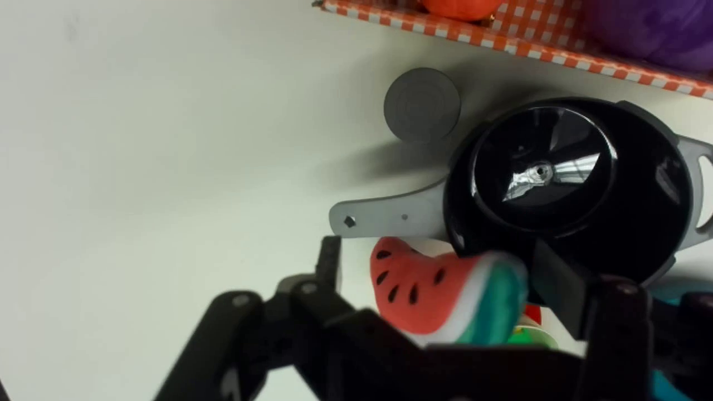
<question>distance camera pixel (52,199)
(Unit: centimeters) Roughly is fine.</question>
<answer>about 37 cm</answer>
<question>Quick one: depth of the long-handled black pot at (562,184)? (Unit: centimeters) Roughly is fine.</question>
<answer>about 28 cm</answer>
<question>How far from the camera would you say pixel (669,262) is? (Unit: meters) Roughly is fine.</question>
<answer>about 0.20 m</answer>
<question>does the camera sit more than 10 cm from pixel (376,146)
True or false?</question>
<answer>true</answer>
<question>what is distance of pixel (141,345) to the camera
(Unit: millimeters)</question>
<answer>about 393 mm</answer>
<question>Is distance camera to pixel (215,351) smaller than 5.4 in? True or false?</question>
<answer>true</answer>
